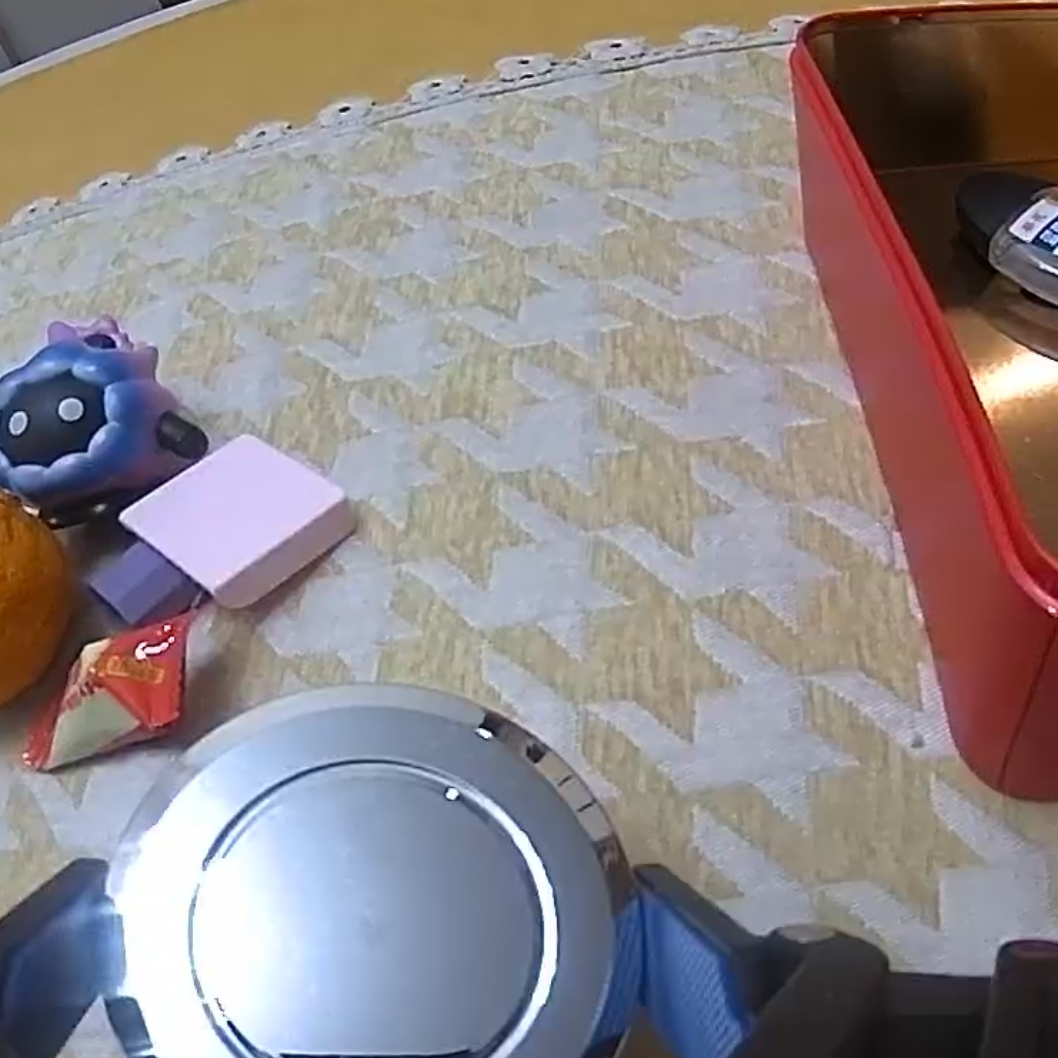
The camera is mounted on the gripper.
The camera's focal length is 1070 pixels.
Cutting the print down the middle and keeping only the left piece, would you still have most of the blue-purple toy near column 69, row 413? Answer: yes
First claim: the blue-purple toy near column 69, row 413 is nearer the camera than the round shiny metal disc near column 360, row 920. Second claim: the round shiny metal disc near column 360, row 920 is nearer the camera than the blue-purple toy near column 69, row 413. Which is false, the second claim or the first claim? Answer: the first claim
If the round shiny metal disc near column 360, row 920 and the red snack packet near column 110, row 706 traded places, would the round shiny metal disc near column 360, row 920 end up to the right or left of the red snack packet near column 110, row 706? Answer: left
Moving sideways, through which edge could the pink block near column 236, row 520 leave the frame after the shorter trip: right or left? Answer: left
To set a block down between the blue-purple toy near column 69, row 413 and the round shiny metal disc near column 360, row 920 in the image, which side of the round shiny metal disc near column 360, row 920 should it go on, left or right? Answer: left
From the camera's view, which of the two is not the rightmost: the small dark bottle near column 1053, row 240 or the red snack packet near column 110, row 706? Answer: the red snack packet
